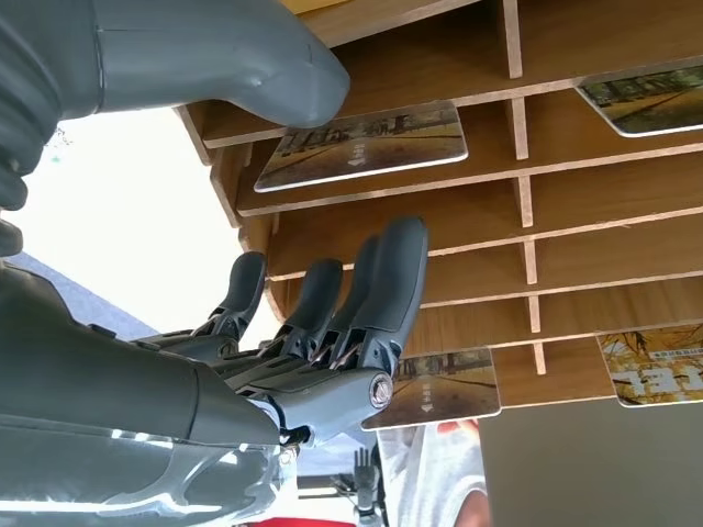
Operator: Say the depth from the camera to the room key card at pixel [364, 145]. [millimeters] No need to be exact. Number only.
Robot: 124
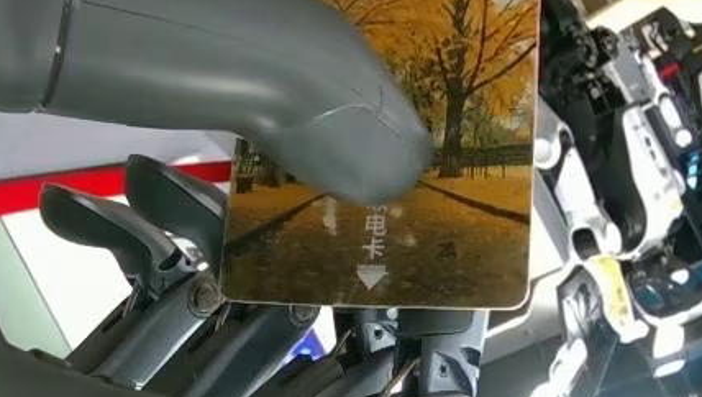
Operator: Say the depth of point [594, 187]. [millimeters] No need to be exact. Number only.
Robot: 1768
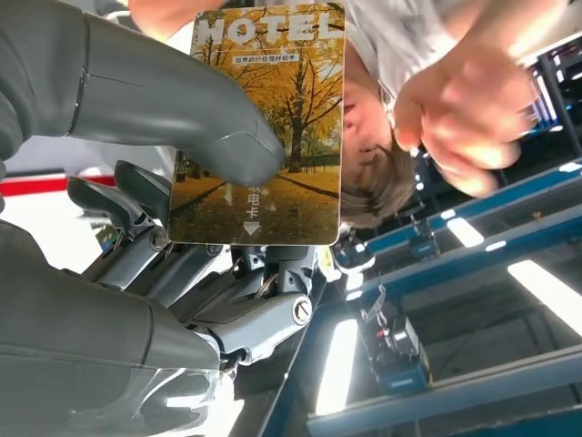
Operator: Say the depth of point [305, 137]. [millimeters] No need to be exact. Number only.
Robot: 124
